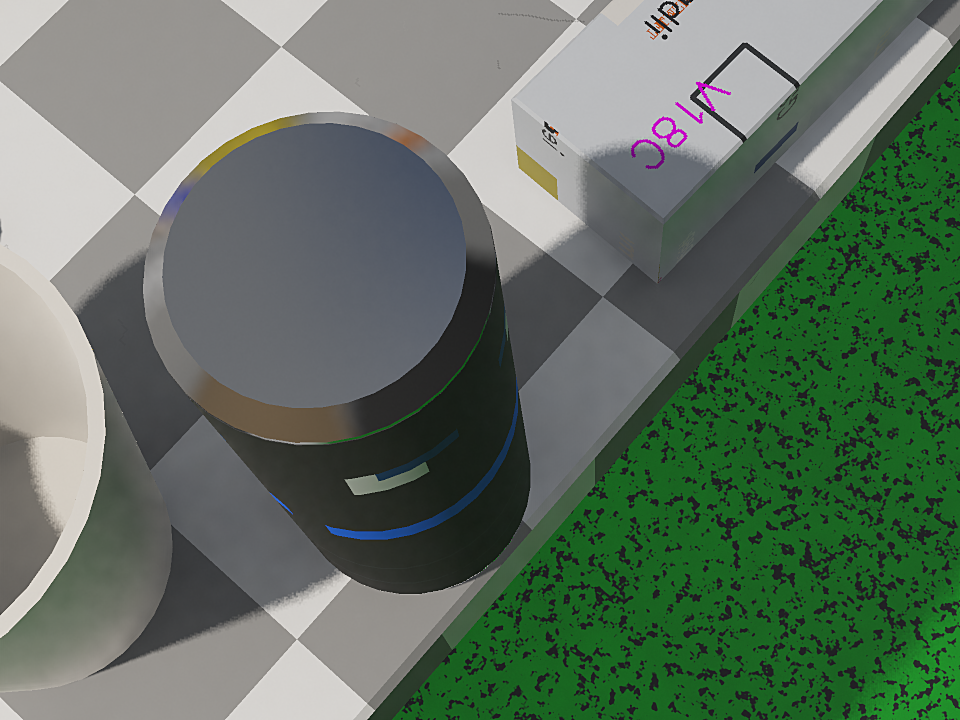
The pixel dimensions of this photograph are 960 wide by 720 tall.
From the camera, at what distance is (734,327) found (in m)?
1.148

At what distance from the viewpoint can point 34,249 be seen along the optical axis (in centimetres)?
37.9

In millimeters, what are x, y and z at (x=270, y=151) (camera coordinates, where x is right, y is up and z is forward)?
(-32, 31, 233)

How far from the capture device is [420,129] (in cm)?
38.2

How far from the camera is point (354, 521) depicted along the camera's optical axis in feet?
0.889

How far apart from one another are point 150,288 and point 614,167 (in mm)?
134

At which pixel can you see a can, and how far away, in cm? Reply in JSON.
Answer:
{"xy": [349, 342], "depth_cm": 22.2}

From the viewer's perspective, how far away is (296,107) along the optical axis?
1.267ft

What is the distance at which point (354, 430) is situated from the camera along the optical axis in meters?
0.221

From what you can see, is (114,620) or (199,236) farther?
(114,620)

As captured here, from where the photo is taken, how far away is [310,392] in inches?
8.67

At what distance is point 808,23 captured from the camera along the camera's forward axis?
0.342m

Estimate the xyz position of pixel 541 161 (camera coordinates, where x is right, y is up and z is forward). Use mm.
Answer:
(14, 46, 359)

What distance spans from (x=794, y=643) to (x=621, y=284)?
76.2 centimetres

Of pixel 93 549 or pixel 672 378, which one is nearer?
pixel 93 549

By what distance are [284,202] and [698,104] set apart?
0.136m

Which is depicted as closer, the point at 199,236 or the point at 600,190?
the point at 199,236

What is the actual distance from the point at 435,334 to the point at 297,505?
0.062m
